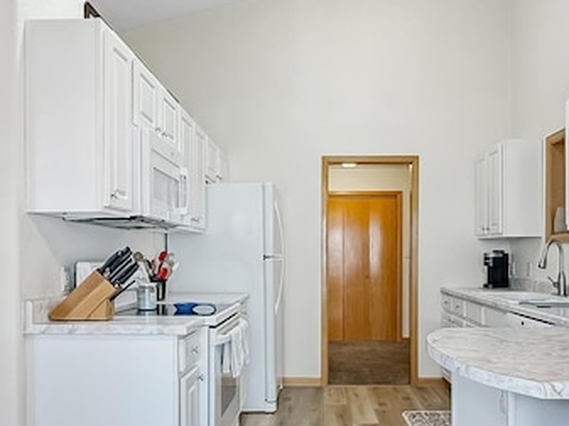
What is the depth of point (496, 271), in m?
5.125
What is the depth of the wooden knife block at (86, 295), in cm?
237.9
